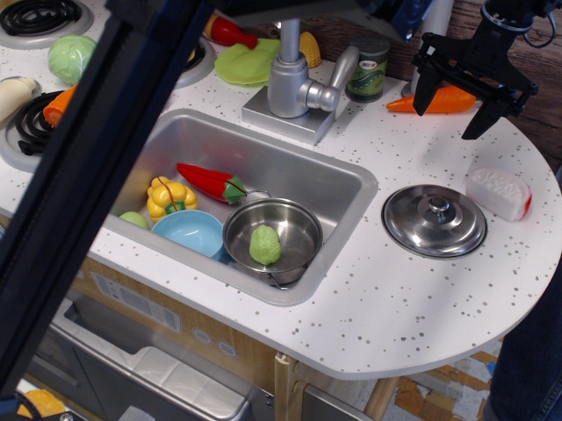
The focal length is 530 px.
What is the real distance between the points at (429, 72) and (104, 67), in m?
0.353
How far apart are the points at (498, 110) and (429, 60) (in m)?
0.070
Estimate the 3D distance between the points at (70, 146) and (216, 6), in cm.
6.0
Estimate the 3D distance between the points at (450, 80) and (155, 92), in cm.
35.4
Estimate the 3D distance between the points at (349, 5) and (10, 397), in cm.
16.9
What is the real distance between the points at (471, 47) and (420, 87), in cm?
5.6
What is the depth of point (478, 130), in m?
0.464
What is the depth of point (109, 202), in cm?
17.2
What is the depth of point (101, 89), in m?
0.154
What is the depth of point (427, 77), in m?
0.455
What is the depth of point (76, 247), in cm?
17.2
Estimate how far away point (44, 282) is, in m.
0.169
